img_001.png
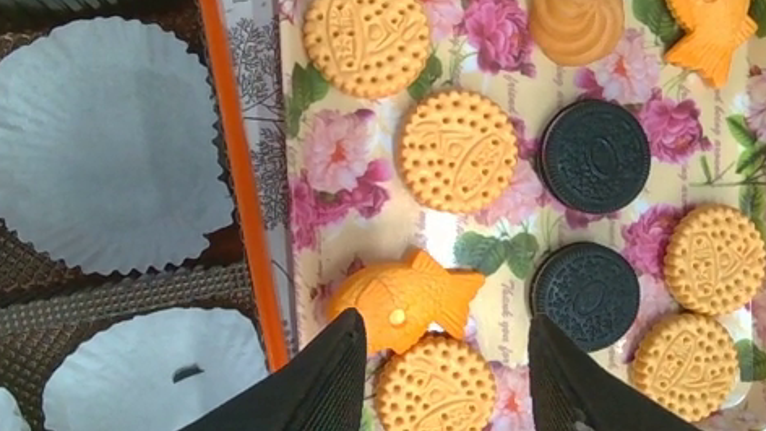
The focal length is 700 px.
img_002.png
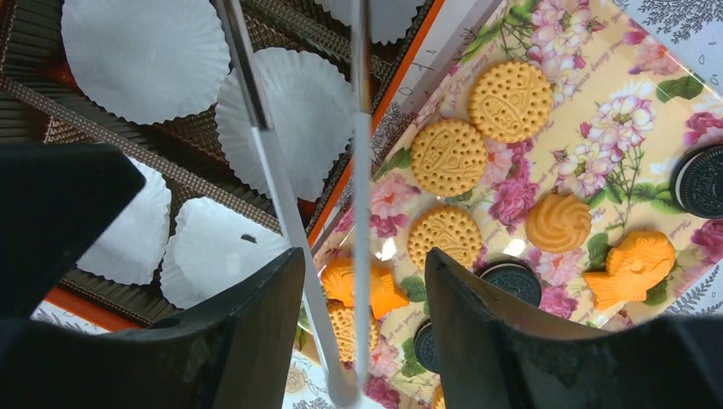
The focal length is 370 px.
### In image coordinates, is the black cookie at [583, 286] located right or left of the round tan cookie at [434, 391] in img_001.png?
right

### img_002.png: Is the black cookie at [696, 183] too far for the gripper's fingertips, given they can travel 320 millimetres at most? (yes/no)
no

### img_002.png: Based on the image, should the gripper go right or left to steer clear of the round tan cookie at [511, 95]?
left

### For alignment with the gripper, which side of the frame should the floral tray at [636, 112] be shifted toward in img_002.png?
left

